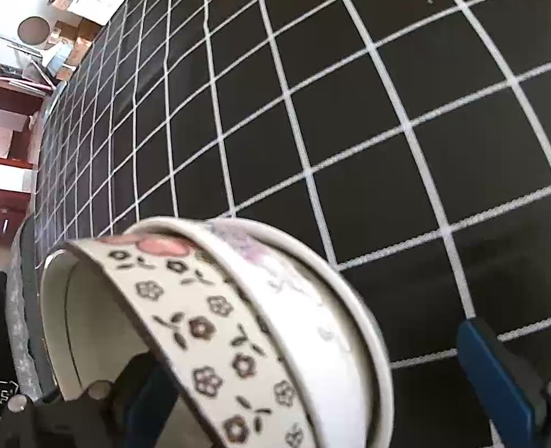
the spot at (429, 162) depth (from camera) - 0.124 m.
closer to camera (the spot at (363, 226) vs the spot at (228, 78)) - The spot at (363, 226).
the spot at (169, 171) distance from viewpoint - 0.230 m.
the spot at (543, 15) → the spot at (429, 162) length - 0.094 m.
